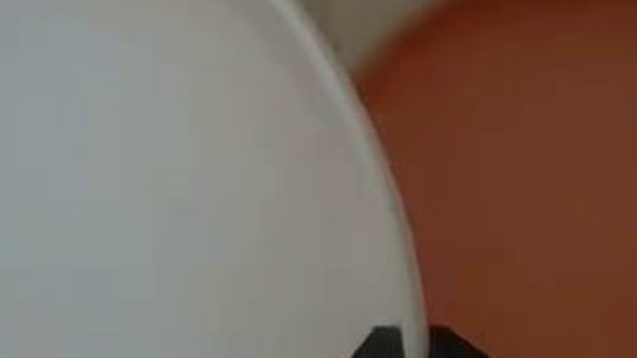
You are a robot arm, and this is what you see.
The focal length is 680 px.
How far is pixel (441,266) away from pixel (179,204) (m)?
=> 0.114
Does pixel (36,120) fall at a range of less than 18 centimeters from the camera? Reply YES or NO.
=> YES
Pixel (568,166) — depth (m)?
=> 0.219
